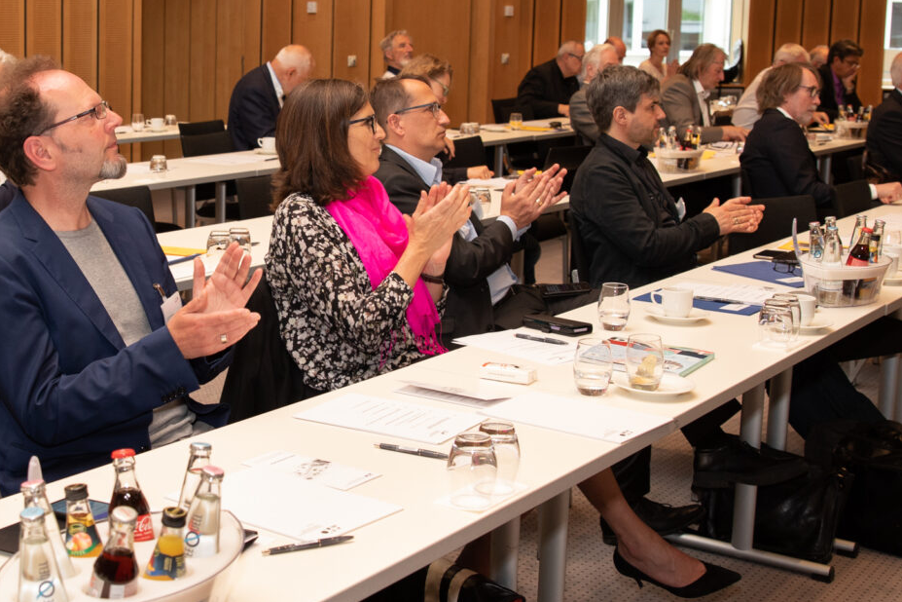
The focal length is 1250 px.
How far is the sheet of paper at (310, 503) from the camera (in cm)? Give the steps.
Endpoints: (226, 473), (387, 516)
True span ≈ 30.2 cm
Apparent span = √((387 − 226)² + (516 − 473)²) = 167 px
Depth = focal length × true span / apparent span = 1250 × 30.2 / 167 = 226.0 cm
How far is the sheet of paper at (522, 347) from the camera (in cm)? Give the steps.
Endpoints: (457, 338), (573, 360)
True span ≈ 32.5 cm
Apparent span = √((573 − 457)² + (360 − 338)²) = 118 px
Depth = focal length × true span / apparent span = 1250 × 32.5 / 118 = 344.3 cm
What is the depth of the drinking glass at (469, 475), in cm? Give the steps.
Endpoints: (472, 430), (472, 511)
True span ≈ 15.1 cm
Apparent span = 511 − 430 = 81 px
Depth = focal length × true span / apparent span = 1250 × 15.1 / 81 = 233.0 cm
